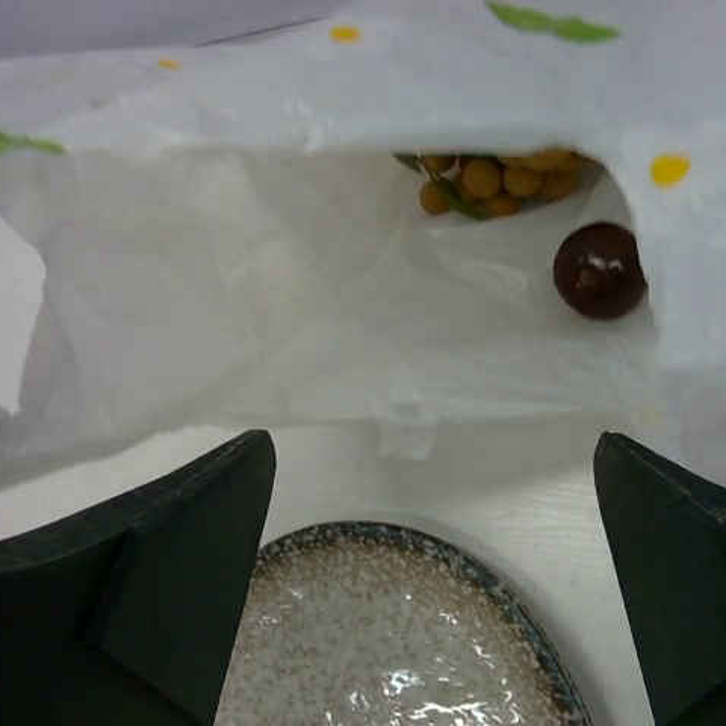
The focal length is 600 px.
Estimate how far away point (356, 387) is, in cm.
39.6
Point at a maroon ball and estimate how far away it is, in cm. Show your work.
Position in the image: (599, 280)
Edges: (586, 227), (608, 319)
Apparent size = √((608 - 586)² + (319 - 227)²) = 95 px
True size ≈ 5.1 cm
Distance from the camera = focal length · true size / apparent size = 600 · 5.1 / 95 = 32.2 cm
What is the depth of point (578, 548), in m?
0.313
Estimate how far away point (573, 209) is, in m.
0.380
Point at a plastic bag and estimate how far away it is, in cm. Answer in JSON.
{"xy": [404, 309], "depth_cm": 40.3}
